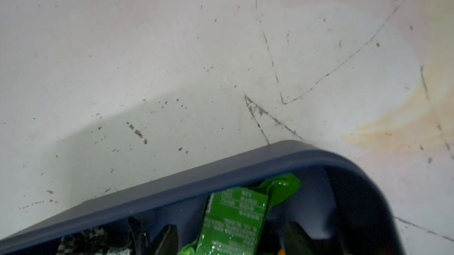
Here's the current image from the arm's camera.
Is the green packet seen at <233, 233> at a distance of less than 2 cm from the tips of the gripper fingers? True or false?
True.
